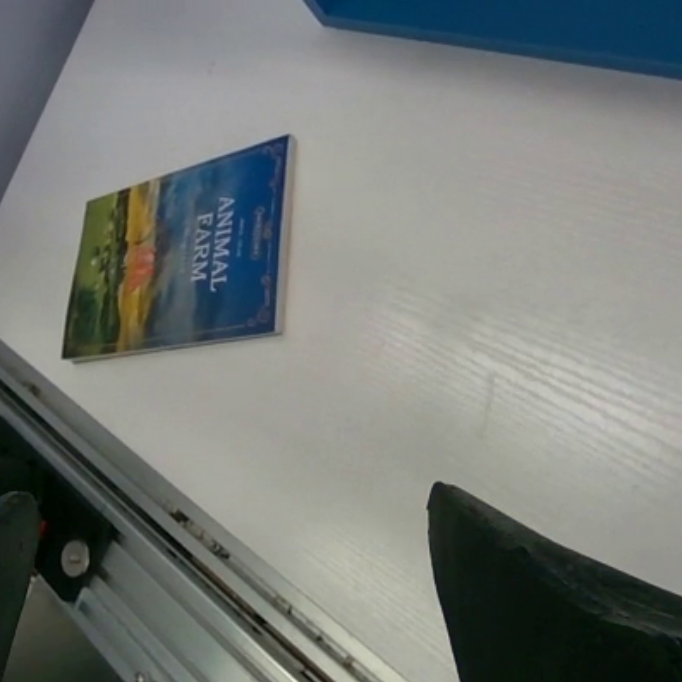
Does aligning the hand with the book involve moving right?
No
What depth would a depth sensor at the camera report for the book?
I'd estimate 0.492 m.
